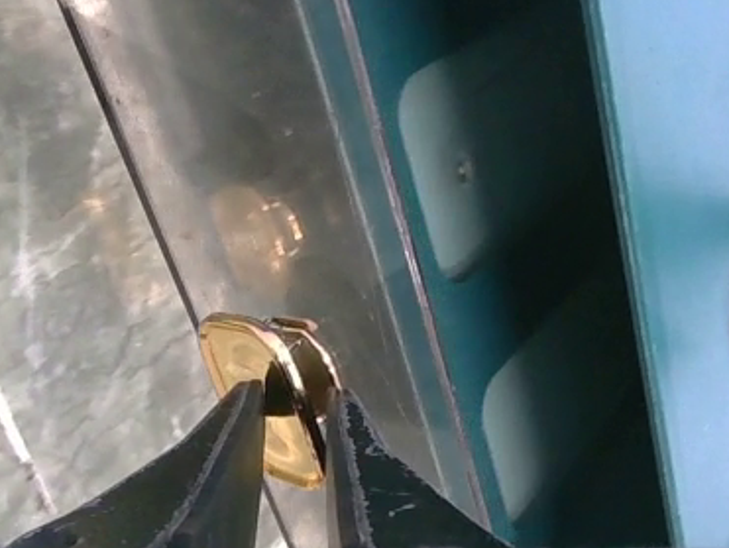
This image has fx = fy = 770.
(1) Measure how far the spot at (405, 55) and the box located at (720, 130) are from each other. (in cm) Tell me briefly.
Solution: 9.2 centimetres
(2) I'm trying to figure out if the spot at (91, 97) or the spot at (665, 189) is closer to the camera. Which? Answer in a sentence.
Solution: The spot at (665, 189) is in front.
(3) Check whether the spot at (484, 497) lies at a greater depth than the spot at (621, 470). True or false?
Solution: False.
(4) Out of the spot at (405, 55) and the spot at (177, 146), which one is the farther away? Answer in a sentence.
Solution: The spot at (177, 146) is more distant.
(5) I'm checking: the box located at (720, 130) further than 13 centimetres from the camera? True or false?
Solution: True.
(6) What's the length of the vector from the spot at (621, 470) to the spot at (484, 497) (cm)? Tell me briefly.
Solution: About 9.6 centimetres.
